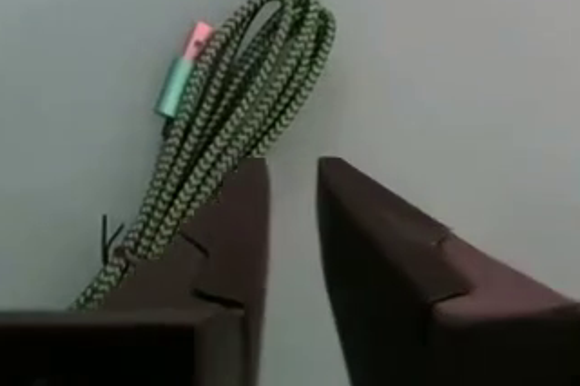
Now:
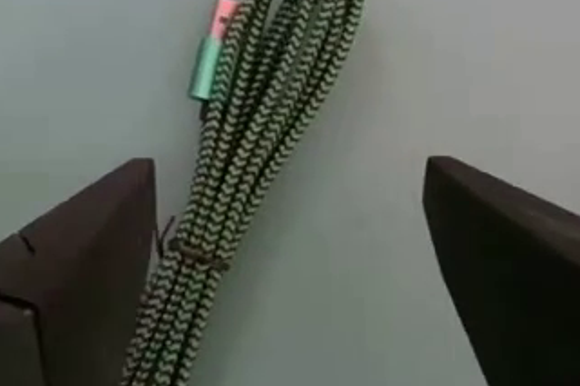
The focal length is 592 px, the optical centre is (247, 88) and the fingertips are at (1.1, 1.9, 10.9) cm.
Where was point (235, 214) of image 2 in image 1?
[183, 229]
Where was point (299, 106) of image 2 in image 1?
[259, 135]
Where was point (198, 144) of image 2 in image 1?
[156, 158]
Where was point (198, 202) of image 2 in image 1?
[149, 213]
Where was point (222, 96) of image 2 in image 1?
[186, 116]
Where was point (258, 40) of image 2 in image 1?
[228, 68]
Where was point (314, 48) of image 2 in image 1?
[280, 83]
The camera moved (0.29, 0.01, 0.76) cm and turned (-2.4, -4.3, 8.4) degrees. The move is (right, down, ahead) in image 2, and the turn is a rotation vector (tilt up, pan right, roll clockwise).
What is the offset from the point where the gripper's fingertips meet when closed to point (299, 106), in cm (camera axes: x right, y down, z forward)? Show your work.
Same point in image 1: (259, 135)
Lens distortion: small
Corrected for the turn = (259, 135) rotated by (2.4, 4.3, -8.4) degrees = (308, 105)
Disparity in x = 308 − 299 = 9 px, too small to triangulate
Depth ≈ 16.2 cm
Right of the camera = (x − centre x) × depth ÷ focal length = (299 − 247) × 16.2 ÷ 592 = 1.4 cm
Down from the camera = (y − centre y) × depth ÷ focal length = (106 − 88) × 16.2 ÷ 592 = 0.5 cm
Offset = (right, down, depth) − fingertips = (1.4, 0.5, 16.2) − (1.1, 1.9, 10.9) = (0.3, -1.4, 5.3) cm
Would closing now pinch that exact spot? no
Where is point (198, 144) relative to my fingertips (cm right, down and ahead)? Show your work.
Same point in image 1: (156, 158)
Lens distortion: small
Corrected for the turn = (156, 158) rotated by (2.4, 4.3, -8.4) degrees = (210, 142)
Disparity in x = 210 − 198 = 12 px
Pixels from centre = 210 − 247 = -37 px
Depth = (focal length × move right − pixels from centre × move ahead) ÷ disparity = (592 × 0.29 − (-37) × 0.76) ÷ 12 = (171.68 − (-28.12)) ÷ 12 = 199.8 ÷ 12 = 16.7 cm
Right of the camera = (x − centre x) × depth ÷ focal length = (198 − 247) × 16.7 ÷ 592 = -1.4 cm
Down from the camera = (y − centre y) × depth ÷ focal length = (144 − 88) × 16.7 ÷ 592 = 1.6 cm
Offset = (right, down, depth) − fingertips = (-1.4, 1.6, 16.7) − (1.1, 1.9, 10.9) = (-2.5, -0.3, 5.8) cm
Would closing now pinch that exact spot? no
